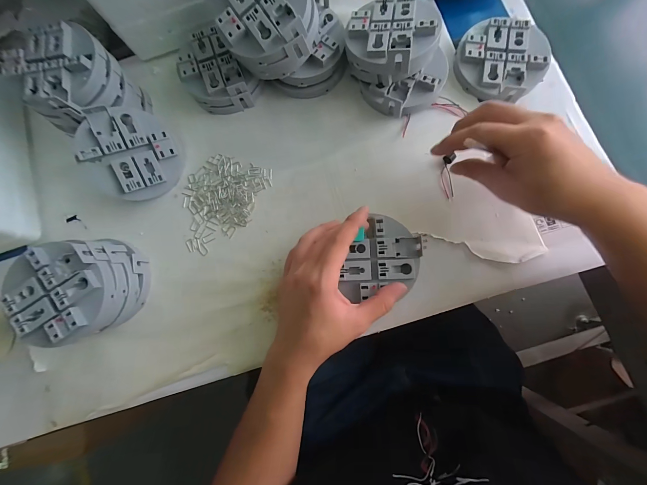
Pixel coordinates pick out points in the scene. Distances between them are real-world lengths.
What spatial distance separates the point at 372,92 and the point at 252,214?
206mm

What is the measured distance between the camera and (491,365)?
416 millimetres

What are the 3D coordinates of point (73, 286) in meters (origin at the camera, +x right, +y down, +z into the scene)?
(-0.246, 0.044, 0.279)

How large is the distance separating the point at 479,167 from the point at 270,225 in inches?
9.25

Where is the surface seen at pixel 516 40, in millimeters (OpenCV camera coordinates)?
(227, -238, 334)

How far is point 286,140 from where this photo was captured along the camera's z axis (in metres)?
0.361

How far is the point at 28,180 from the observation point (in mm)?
367

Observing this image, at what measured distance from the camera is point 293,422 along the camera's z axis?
29.4 cm

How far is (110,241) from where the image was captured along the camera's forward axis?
335 mm

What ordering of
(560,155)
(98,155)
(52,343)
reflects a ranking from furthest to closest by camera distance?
(98,155), (52,343), (560,155)

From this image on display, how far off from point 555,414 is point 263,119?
72.0cm

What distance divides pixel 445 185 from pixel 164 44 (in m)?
0.415

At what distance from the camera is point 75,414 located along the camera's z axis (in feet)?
1.079

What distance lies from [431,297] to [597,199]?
0.166m

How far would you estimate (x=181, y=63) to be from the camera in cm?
34.7

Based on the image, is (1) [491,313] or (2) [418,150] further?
(1) [491,313]

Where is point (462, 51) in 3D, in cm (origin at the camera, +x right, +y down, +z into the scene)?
(16.6, -22.9, 34.1)

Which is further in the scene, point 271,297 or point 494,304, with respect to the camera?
point 494,304

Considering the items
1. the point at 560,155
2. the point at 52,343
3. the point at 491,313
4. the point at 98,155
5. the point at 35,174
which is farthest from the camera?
the point at 491,313

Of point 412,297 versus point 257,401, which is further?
point 412,297

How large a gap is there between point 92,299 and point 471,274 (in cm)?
39.4

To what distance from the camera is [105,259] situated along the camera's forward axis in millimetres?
300

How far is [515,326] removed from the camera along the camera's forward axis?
1.022 m
